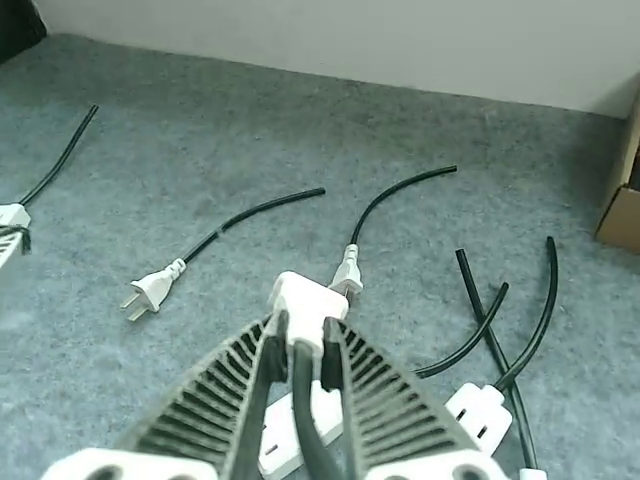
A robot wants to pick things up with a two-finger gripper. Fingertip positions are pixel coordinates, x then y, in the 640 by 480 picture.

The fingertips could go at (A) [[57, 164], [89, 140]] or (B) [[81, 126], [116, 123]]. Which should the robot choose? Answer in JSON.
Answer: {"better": "B", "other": "too_narrow"}

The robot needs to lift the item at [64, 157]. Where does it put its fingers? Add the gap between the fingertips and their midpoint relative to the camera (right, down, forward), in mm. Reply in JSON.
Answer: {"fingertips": [[57, 150], [90, 154]], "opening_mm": 39, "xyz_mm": [-246, -84, 432]}

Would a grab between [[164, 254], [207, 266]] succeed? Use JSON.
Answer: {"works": false, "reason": "slips"}

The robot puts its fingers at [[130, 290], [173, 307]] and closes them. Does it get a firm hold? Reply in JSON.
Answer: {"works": true}

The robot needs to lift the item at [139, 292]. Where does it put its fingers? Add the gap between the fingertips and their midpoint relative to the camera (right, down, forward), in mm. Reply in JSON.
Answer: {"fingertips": [[150, 269], [162, 320]], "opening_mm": 47, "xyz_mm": [-120, 36, 309]}

